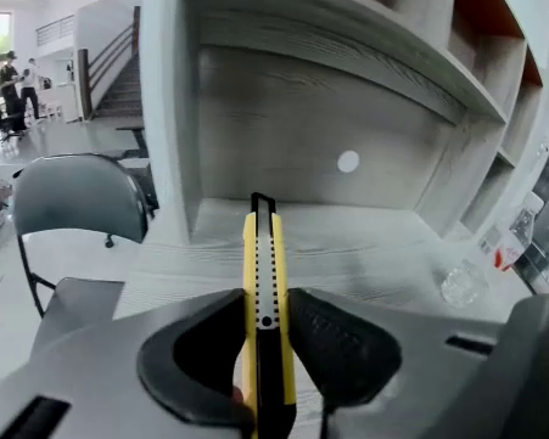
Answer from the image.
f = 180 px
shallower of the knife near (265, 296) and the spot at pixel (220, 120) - the knife near (265, 296)
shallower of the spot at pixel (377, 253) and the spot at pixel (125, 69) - the spot at pixel (377, 253)
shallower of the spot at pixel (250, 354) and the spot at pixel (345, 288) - the spot at pixel (250, 354)
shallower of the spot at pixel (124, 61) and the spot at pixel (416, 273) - the spot at pixel (416, 273)
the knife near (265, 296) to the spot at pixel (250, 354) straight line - 3.5 centimeters
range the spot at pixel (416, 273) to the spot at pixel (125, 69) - 495.4 centimeters
